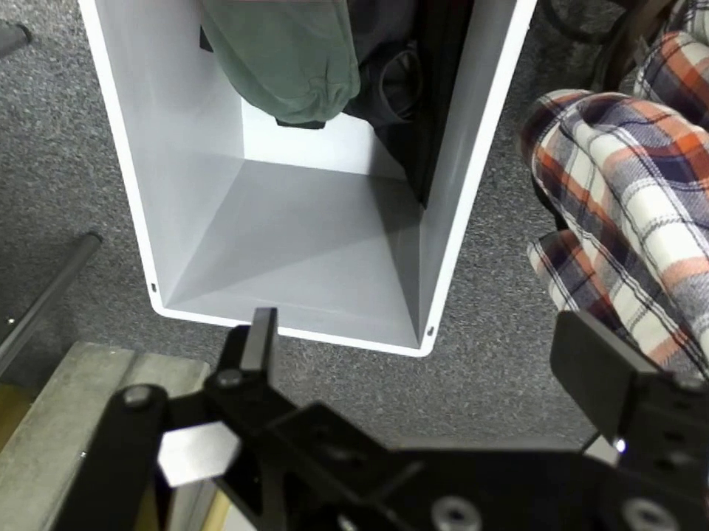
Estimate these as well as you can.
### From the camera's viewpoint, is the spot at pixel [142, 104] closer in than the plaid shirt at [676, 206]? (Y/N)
N

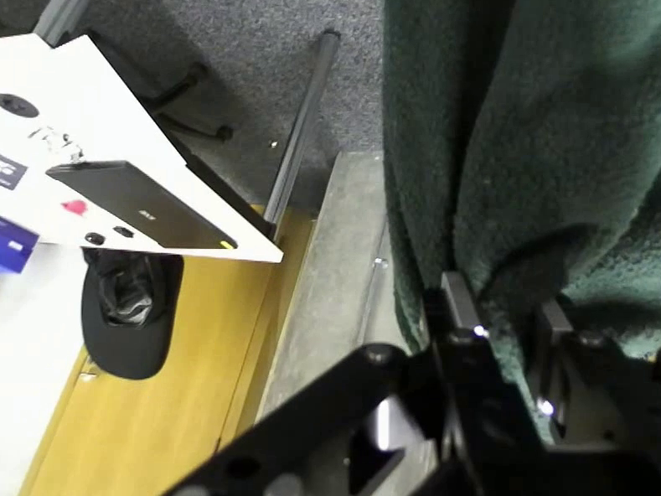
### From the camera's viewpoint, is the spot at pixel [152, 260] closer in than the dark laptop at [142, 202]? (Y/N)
N

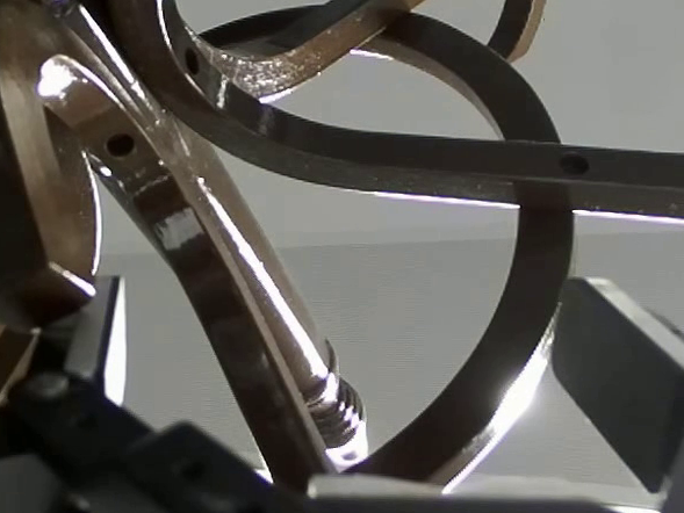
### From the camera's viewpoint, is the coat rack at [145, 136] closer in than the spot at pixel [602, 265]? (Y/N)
Y

